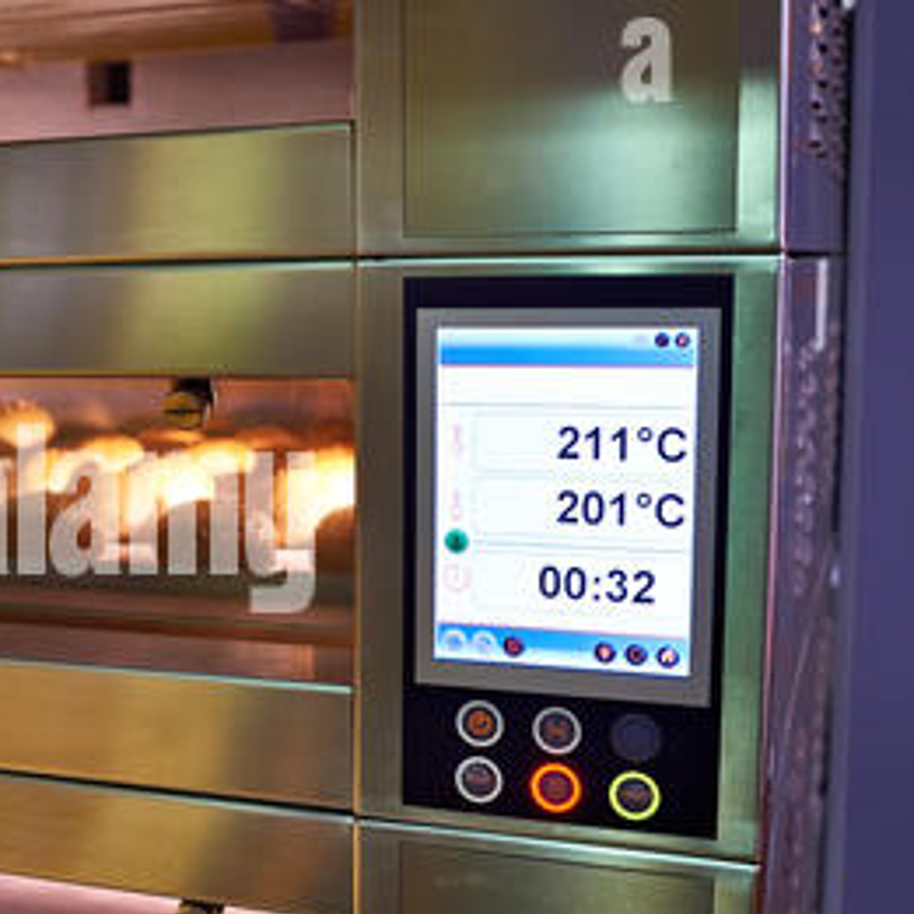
(1) Compute the depth of the oven control panel located at column 565, row 551 in camera coordinates. Round it. Reply in plain English.
Solution: Approximately 1.3 m.
(2) Work out how far pixel column 330, row 684 is from the camera's viewpoint. Round it. Reply in plain English.
Solution: Approximately 1.4 m.
(3) How distant is pixel column 912, row 586 from pixel column 330, row 684? Round it. Reply in plain English.
Solution: Estimated: 0.5 m.
(4) Could you check if pixel column 656, row 334 is closer to the camera than 2.8 m? (Y/N)
Solution: Y
(5) Out of pixel column 912, row 586 and pixel column 642, row 215, which is closer in? Reply in plain English.
Solution: Looks like pixel column 642, row 215.
